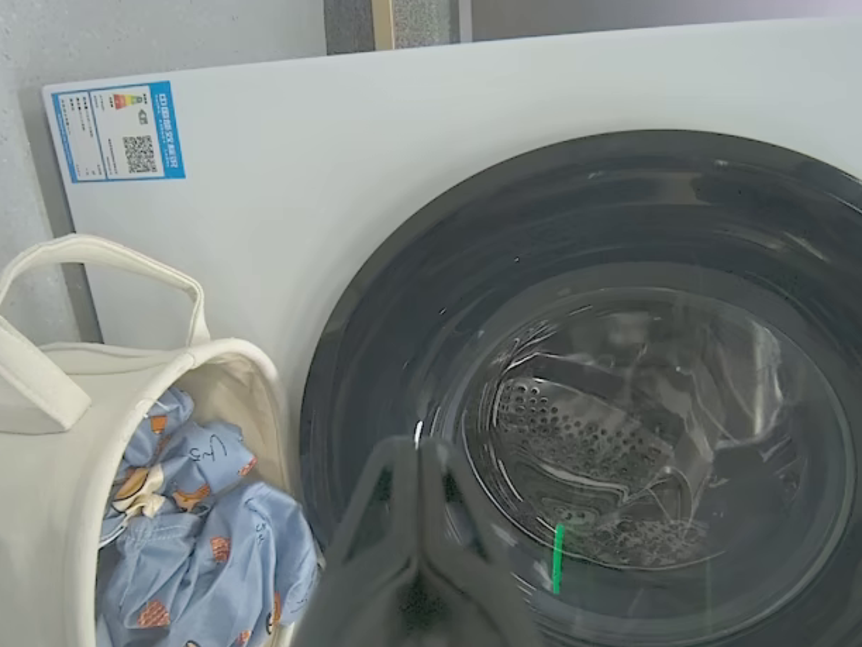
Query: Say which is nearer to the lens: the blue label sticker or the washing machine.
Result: The washing machine.
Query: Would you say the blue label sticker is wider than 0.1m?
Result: No.
